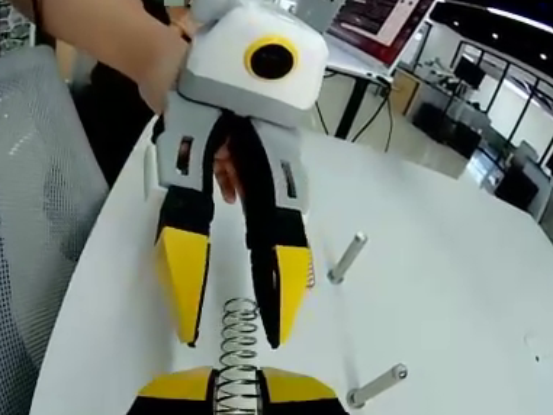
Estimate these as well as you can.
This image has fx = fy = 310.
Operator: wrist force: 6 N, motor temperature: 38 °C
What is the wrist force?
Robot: 6 N
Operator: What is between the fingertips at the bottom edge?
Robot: A metal coil spring
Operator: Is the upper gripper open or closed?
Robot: Open
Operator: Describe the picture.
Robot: Two grippers with yellow and black fingers face each other over a white table with springs and upright metal pins, in an office.
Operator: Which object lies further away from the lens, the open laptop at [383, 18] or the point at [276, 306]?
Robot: the open laptop at [383, 18]
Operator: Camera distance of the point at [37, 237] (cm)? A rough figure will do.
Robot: 19 centimetres
